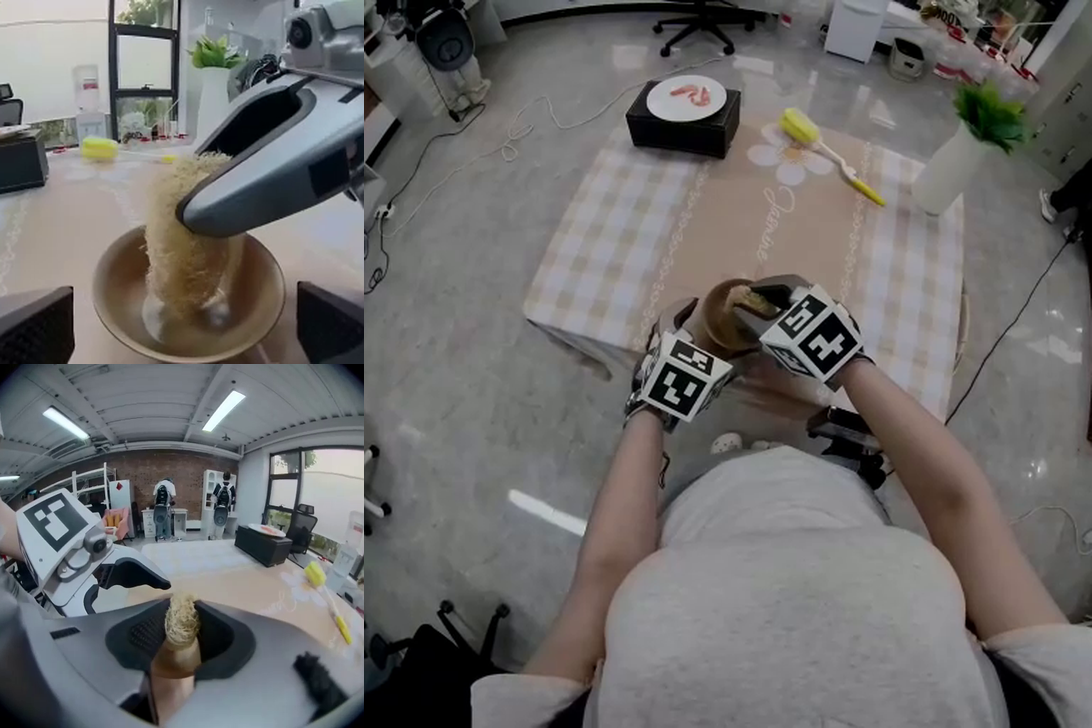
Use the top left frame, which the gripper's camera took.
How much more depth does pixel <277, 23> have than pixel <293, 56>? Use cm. around 282.1 cm
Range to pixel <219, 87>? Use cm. around 52.2 cm
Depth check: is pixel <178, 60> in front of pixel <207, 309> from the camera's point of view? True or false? false
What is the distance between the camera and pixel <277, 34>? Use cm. around 301.0 cm
